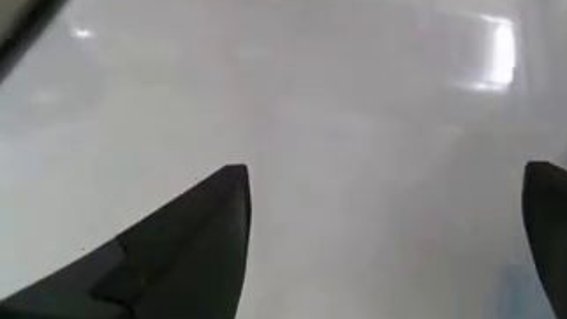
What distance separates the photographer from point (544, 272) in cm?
9.7

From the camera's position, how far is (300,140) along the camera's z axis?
0.670ft

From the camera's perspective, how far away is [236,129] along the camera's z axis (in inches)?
8.17

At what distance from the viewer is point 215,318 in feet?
0.29

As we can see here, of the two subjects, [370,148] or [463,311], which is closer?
[463,311]

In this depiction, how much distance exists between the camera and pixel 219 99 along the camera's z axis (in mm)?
216

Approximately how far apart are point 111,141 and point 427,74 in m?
0.12

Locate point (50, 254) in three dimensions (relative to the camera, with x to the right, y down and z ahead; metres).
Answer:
(-0.068, 0.027, 0.179)

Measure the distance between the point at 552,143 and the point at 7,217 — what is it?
0.603 feet

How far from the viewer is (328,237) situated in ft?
0.59

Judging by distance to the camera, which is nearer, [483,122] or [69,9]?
[483,122]

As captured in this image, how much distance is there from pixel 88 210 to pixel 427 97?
0.12m

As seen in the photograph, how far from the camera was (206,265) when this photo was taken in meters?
0.08

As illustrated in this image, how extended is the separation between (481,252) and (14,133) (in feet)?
0.53

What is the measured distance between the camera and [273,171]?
0.20 meters

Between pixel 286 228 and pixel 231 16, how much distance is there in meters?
0.10

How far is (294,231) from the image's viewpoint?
183 mm

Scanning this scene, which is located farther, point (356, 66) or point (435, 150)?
point (356, 66)

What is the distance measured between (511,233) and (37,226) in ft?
0.48

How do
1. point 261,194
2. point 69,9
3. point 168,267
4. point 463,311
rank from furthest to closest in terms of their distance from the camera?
point 69,9
point 261,194
point 463,311
point 168,267

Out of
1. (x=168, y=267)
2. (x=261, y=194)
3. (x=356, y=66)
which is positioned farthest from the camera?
(x=356, y=66)

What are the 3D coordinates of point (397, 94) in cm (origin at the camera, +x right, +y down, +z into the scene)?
(4.4, -2.5, 21.6)

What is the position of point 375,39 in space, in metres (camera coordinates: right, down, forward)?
(0.039, -0.050, 0.234)
